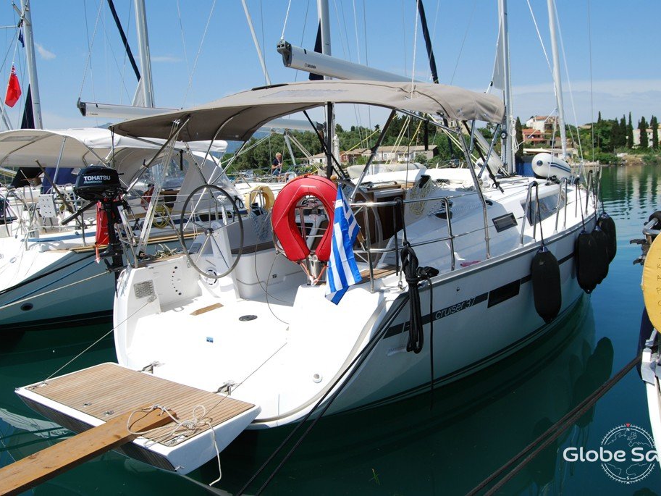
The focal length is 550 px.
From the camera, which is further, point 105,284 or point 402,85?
point 105,284

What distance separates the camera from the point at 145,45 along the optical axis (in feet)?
36.8

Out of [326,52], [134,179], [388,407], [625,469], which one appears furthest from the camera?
[326,52]

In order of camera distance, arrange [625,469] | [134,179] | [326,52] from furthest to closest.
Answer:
[326,52] → [134,179] → [625,469]

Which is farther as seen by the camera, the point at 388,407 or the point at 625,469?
the point at 388,407

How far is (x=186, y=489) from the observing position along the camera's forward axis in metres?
4.22

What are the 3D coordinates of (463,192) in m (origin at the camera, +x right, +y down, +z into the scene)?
(1.70, -0.70, 6.99)

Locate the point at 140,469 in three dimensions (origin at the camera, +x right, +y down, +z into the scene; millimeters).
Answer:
(-1583, 1843, 4602)

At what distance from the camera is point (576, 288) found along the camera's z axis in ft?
24.2

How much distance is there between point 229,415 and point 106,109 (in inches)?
261

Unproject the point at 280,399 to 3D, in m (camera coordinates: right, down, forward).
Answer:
(-0.37, 1.14, 4.14)

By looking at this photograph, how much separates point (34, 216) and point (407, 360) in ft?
23.6

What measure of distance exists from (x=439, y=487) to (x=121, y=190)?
15.1ft

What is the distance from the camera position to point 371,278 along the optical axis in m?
4.32

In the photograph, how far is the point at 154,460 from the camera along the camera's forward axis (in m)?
3.52

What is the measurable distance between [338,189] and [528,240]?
3.01m

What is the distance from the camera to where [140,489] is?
4324 mm

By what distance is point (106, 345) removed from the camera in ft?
26.4

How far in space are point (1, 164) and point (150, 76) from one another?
336cm

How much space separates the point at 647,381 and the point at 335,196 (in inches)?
106

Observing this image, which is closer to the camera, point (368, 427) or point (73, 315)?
point (368, 427)

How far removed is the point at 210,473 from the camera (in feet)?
14.3

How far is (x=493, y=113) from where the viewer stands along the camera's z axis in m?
5.50
